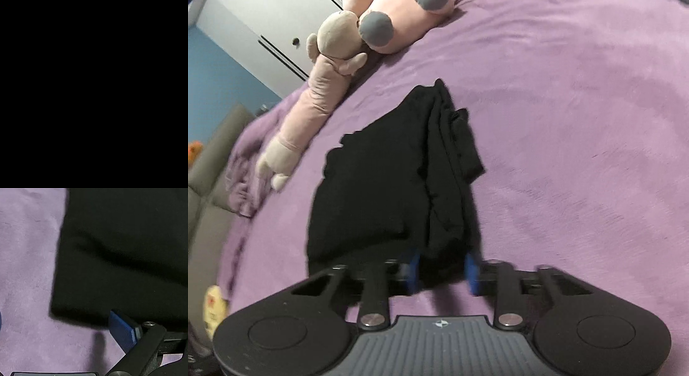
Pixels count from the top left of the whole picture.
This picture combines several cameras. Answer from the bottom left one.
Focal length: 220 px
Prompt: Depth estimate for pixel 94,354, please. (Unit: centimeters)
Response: 16.2 centimeters

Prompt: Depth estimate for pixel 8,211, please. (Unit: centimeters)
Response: 21.5 centimeters

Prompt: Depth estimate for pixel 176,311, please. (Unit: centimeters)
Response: 19.1 centimeters

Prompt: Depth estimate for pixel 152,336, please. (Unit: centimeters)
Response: 9.5 centimeters

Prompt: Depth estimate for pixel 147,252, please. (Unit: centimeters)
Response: 19.9 centimeters

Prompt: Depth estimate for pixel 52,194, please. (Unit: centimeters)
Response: 25.3 centimeters

